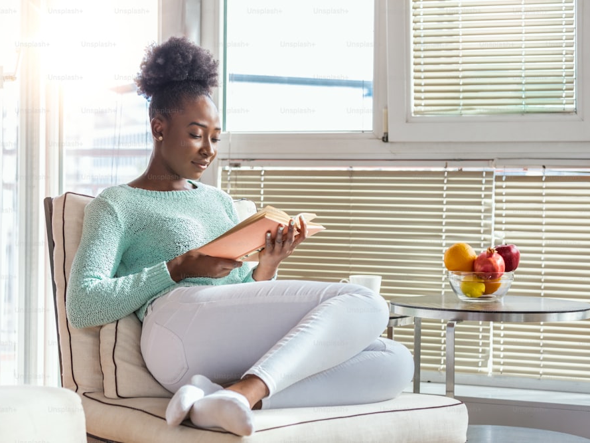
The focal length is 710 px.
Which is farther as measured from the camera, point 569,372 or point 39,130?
point 39,130

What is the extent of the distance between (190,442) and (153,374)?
0.36 metres

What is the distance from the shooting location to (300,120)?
2867 mm

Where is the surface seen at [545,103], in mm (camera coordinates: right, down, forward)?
(908, -425, 2559)

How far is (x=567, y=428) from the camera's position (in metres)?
2.44

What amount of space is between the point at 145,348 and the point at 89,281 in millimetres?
208

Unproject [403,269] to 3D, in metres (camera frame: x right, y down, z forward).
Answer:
(0.41, 0.18, 2.70)

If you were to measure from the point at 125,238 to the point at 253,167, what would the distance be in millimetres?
1095

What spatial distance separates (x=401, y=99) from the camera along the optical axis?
2684 mm

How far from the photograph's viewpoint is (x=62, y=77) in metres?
2.98

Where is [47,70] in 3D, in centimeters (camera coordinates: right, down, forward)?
(-104, -64, 299)

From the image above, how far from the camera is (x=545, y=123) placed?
99.6 inches

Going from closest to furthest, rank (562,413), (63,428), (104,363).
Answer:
1. (63,428)
2. (104,363)
3. (562,413)

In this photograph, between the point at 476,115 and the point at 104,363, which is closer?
the point at 104,363

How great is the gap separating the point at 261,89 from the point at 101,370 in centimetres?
155

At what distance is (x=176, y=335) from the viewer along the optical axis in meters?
1.61

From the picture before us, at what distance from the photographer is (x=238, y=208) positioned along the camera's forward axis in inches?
90.5

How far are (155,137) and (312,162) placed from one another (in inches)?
34.2

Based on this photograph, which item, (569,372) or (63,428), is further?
(569,372)

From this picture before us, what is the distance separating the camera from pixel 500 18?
2.58m

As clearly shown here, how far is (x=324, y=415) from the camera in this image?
143 centimetres

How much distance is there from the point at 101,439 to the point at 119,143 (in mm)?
1542

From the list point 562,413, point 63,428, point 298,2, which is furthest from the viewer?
point 298,2
